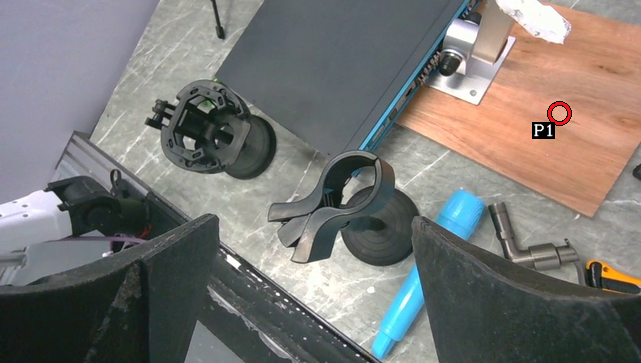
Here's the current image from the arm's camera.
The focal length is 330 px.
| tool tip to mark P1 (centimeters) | 38.6 |
